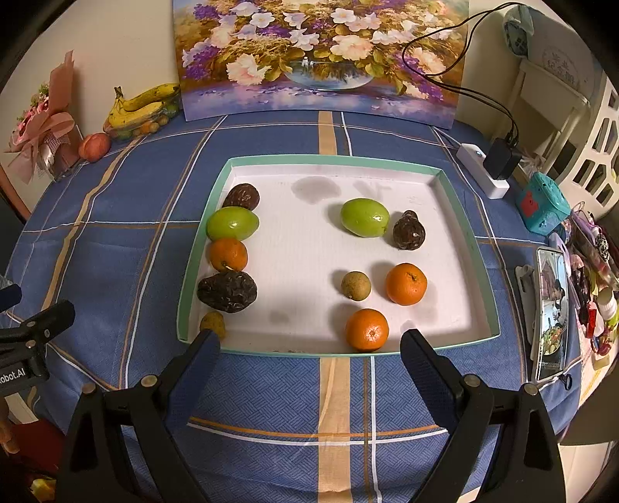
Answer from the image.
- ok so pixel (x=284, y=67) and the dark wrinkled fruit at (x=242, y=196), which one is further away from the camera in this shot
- Pixel (x=284, y=67)
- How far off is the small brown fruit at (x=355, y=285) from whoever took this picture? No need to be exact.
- 198 millimeters
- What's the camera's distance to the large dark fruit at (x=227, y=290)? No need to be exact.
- 184 millimeters
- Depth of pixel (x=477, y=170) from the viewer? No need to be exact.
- 306 millimeters
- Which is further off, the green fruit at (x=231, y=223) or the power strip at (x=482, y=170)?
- The power strip
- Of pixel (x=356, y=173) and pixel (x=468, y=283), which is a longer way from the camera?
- Pixel (x=356, y=173)
